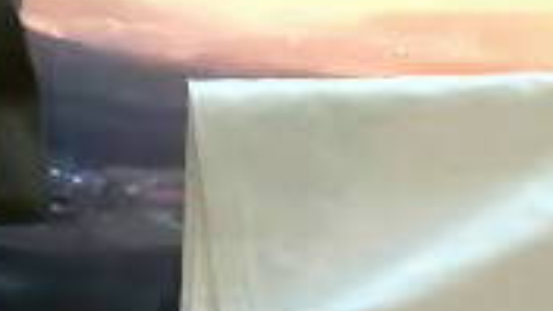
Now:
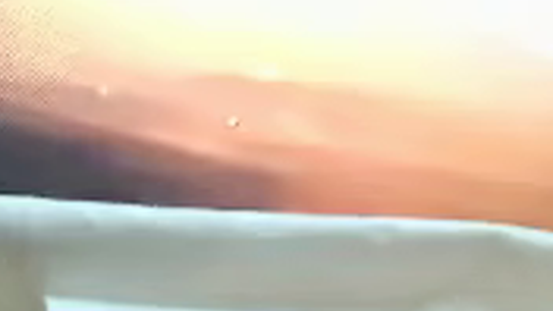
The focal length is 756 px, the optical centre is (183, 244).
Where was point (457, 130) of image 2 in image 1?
out of view
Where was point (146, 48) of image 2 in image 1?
[325, 1]
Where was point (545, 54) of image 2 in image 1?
out of view
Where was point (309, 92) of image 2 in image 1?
[466, 18]
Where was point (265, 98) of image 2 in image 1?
[428, 28]
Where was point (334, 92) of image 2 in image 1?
[488, 15]
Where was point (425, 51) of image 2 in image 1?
out of view
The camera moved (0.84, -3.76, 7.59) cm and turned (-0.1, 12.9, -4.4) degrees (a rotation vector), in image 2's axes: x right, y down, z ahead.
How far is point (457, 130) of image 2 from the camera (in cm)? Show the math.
Match in image 1: out of view, so can't triangulate
Depth ≈ 28.3 cm
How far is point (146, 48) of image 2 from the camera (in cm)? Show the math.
Match in image 1: (325, 1)
Lens distortion: small
Without the rotation = (325, 1) rotated by (0.1, -12.9, 4.4) degrees = (171, 9)
Parallax in y = 9 − 48 = -39 px
Pixels from centre = 9 − 244 = -235 px
Depth = (focal length × move down − pixels from centre × move ahead) ÷ parallax = (756 × (-3.76) − (-235) × 7.59) ÷ (-39) = (-2842.56 − (-1783.65)) ÷ (-39) = -1058.91 ÷ (-39) = 27.2 cm
